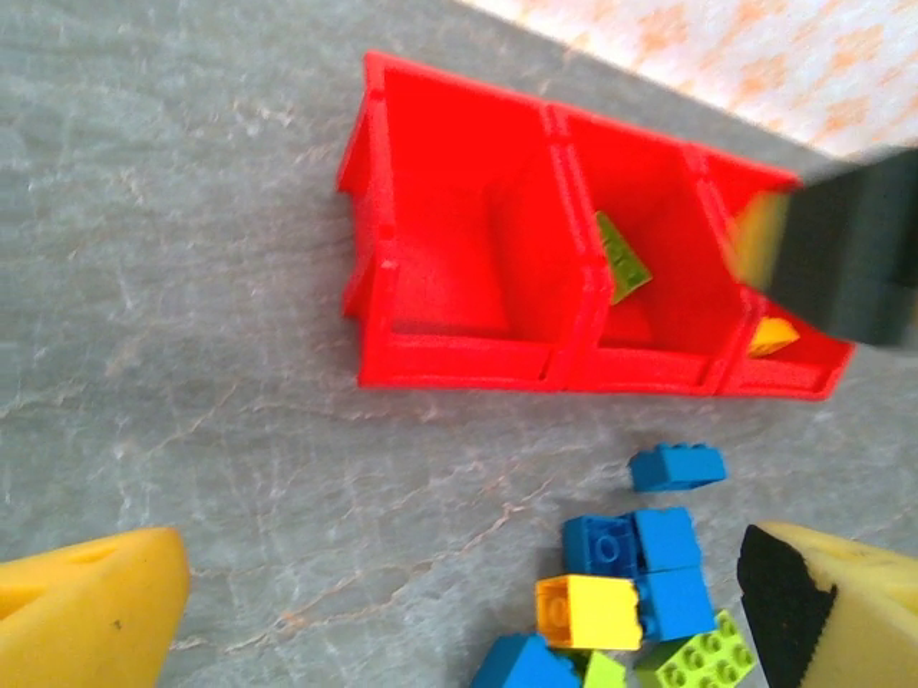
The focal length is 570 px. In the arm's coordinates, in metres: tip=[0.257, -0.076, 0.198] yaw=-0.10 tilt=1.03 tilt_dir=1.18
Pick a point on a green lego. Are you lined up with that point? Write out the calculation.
Green lego: pixel (709, 660)
Spot straight below the gripper: (273, 620)
Offset right in the image ≈ 0.222 m
Offset up in the image ≈ -0.015 m
Image right, in the arm's axes = (cos(yaw), sin(yaw)) = (cos(-0.10), sin(-0.10)) = (0.995, -0.100)
Image up, in the arm's axes = (-sin(yaw), cos(yaw)) = (0.100, 0.995)
Move = offset right × image right + offset up × image up = 0.222 × (0.995, -0.100) + (-0.015) × (0.100, 0.995) = (0.219, -0.037) m
Target = tip + move = (0.257, -0.076) + (0.219, -0.037) = (0.476, -0.113) m
Length of the move = √(0.219² + (-0.037)²) = 0.222 m
Lined up (within 0.02 m)? 0.222 ≥ 0.02, so no
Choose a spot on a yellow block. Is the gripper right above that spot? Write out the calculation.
Yellow block: pixel (584, 612)
Spot straight below the gripper: (273, 620)
Offset right in the image ≈ 0.138 m
Offset up in the image ≈ 0.005 m
Image right, in the arm's axes = (cos(yaw), sin(yaw)) = (cos(-0.10), sin(-0.10)) = (0.995, -0.100)
Image up, in the arm's axes = (-sin(yaw), cos(yaw)) = (0.100, 0.995)
Move = offset right × image right + offset up × image up = 0.138 × (0.995, -0.100) + 0.005 × (0.100, 0.995) = (0.138, -0.009) m
Target = tip + move = (0.257, -0.076) + (0.138, -0.009) = (0.395, -0.085) m
Length of the move = √(0.138² + (-0.009)²) = 0.138 m
Lined up (within 0.02 m)? 0.138 ≥ 0.02, so no
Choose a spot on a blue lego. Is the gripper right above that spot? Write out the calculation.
Blue lego: pixel (664, 469)
Spot straight below the gripper: (273, 620)
Offset right in the image ≈ 0.206 m
Offset up in the image ≈ 0.084 m
Image right, in the arm's axes = (cos(yaw), sin(yaw)) = (cos(-0.10), sin(-0.10)) = (0.995, -0.100)
Image up, in the arm's axes = (-sin(yaw), cos(yaw)) = (0.100, 0.995)
Move = offset right × image right + offset up × image up = 0.206 × (0.995, -0.100) + 0.084 × (0.100, 0.995) = (0.213, 0.063) m
Target = tip + move = (0.257, -0.076) + (0.213, 0.063) = (0.470, -0.013) m
Length of the move = √(0.213² + 0.063²) = 0.222 m
Lined up (within 0.02 m)? 0.222 ≥ 0.02, so no
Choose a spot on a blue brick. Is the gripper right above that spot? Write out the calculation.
Blue brick: pixel (600, 548)
Spot straight below the gripper: (273, 620)
Offset right in the image ≈ 0.164 m
Offset up in the image ≈ 0.040 m
Image right, in the arm's axes = (cos(yaw), sin(yaw)) = (cos(-0.10), sin(-0.10)) = (0.995, -0.100)
Image up, in the arm's axes = (-sin(yaw), cos(yaw)) = (0.100, 0.995)
Move = offset right × image right + offset up × image up = 0.164 × (0.995, -0.100) + 0.040 × (0.100, 0.995) = (0.167, 0.023) m
Target = tip + move = (0.257, -0.076) + (0.167, 0.023) = (0.424, -0.053) m
Length of the move = √(0.167² + 0.023²) = 0.169 m
Lined up (within 0.02 m)? 0.169 ≥ 0.02, so no
